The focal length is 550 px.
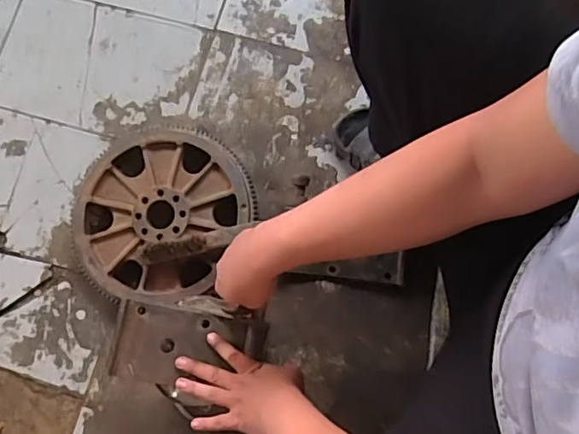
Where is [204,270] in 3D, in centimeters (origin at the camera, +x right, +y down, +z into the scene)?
(-13.8, 8.7, 89.3)

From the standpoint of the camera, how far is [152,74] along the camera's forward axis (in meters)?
1.01

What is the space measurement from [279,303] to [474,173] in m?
0.53

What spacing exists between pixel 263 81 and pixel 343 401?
55.7cm

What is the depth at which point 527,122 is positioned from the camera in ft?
1.35

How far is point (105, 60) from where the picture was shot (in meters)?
1.02

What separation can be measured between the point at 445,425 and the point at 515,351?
0.518ft

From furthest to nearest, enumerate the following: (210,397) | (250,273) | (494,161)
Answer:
(210,397), (250,273), (494,161)

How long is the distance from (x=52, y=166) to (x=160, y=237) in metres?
0.26

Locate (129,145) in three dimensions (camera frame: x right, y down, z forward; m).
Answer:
(-0.278, -0.124, 0.954)

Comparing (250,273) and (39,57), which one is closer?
(250,273)

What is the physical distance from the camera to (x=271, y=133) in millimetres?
965

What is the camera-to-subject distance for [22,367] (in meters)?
0.93

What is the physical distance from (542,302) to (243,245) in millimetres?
318

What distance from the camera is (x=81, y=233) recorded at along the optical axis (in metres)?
0.92

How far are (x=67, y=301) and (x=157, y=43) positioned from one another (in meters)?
0.49

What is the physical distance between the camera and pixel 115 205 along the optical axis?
93.4 centimetres

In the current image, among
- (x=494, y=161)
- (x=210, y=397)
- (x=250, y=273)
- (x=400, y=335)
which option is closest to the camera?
(x=494, y=161)

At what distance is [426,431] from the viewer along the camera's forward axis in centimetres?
55.0

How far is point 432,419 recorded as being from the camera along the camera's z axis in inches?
21.91

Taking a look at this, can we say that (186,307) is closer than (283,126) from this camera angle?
Yes

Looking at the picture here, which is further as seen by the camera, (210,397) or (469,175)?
(210,397)

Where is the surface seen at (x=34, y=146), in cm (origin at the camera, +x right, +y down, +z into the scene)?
(-46.5, -12.9, 100.3)
